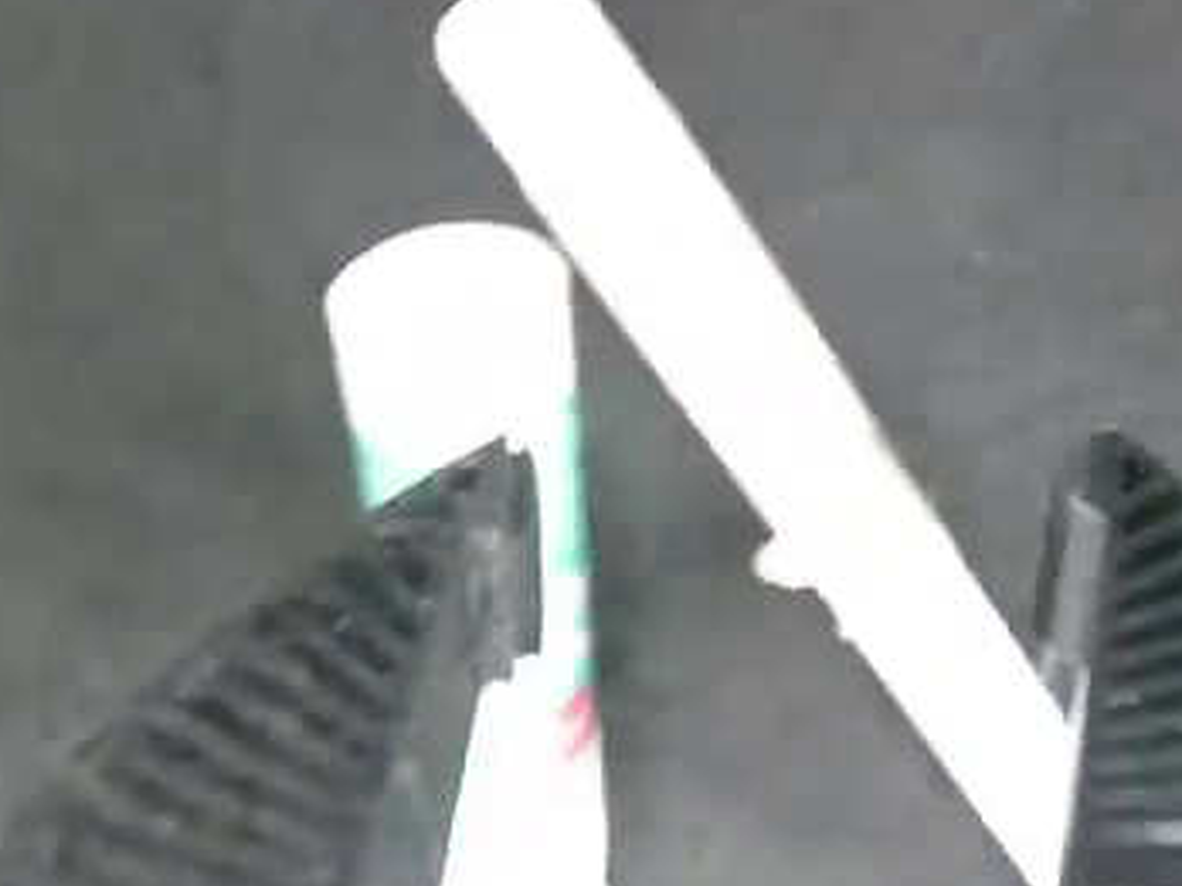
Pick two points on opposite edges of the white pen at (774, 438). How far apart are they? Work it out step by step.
Real span ≈ 1.6 cm
Opposite edges: (728, 468), (854, 388)
Apparent span = √((854 − 728)² + (468 − 388)²) = 149 px
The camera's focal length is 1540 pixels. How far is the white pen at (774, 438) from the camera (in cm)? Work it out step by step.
Distance = focal length × real span / apparent span = 1540 × 1.6 / 149 = 16.5 cm
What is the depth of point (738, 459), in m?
0.16
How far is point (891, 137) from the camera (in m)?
0.14
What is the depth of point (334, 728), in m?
0.10
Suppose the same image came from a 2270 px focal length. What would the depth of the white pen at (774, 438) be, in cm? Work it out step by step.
Distance = focal length × real span / apparent span = 2270 × 1.6 / 149 = 24.4 cm
